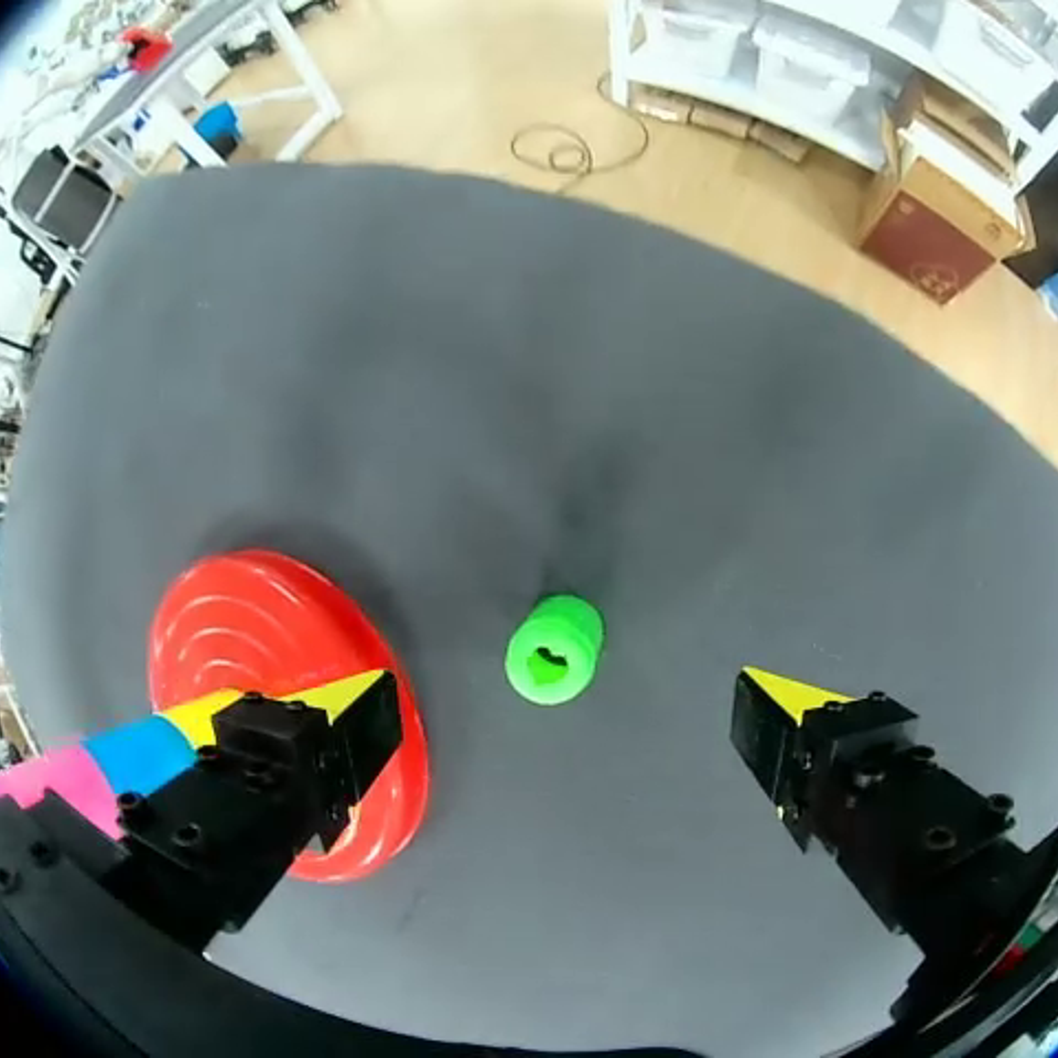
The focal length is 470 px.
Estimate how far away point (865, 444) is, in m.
0.169
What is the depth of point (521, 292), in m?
0.184
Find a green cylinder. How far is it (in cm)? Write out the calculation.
Pixel: (552, 655)
Edges: (511, 635), (595, 663)
Span in the image = sqrt((595 - 511)^2 + (663 - 635)^2) = 89 px
Physical span: about 2.5 cm
Depth = focal length * physical span / span in the image = 470 * 2.5 / 89 = 13.2 cm
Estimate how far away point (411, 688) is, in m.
0.177
